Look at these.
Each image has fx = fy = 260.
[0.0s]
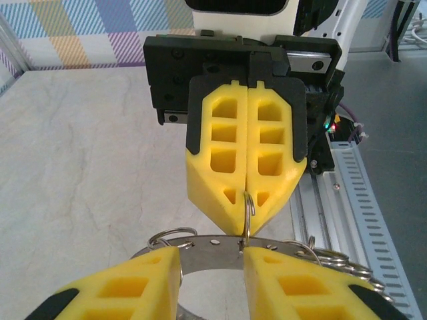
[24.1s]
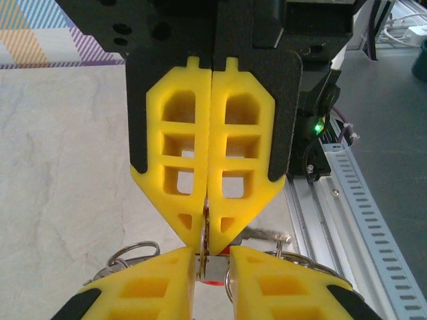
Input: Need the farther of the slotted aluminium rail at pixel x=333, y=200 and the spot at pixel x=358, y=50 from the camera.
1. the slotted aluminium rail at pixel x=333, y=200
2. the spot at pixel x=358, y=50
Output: 2.
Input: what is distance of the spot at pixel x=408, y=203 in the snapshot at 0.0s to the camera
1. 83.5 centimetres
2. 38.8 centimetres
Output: 2.
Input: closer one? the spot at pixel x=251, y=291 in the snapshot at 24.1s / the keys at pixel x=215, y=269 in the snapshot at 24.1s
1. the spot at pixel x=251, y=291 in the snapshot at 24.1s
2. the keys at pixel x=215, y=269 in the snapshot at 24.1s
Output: 1.
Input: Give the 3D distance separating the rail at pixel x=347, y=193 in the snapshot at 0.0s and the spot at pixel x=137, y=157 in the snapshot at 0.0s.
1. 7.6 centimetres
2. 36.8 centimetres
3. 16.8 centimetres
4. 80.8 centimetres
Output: 2.
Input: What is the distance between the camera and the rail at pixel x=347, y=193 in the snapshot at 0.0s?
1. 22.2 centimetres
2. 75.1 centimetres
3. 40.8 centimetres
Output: 3.
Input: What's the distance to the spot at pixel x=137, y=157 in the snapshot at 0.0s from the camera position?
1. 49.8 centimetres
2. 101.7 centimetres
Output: 1.
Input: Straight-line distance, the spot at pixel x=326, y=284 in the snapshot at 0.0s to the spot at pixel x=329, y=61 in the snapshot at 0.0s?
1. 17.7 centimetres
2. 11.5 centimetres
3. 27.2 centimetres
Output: 2.
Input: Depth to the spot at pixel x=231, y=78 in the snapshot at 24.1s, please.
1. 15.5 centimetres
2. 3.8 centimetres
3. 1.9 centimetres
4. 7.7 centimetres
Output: 4.
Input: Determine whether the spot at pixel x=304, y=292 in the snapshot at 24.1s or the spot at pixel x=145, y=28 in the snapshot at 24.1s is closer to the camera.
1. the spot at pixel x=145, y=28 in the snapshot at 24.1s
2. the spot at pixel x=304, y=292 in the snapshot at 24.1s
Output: 2.
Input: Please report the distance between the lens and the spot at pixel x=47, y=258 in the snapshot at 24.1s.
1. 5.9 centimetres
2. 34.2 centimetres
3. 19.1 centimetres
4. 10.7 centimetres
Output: 2.
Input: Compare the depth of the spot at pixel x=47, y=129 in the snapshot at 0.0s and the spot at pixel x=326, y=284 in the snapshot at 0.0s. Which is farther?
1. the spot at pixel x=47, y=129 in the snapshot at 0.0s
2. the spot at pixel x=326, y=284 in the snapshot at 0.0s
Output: 1.
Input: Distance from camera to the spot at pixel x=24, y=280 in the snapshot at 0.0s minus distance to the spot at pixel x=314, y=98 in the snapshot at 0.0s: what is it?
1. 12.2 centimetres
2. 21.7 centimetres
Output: 2.
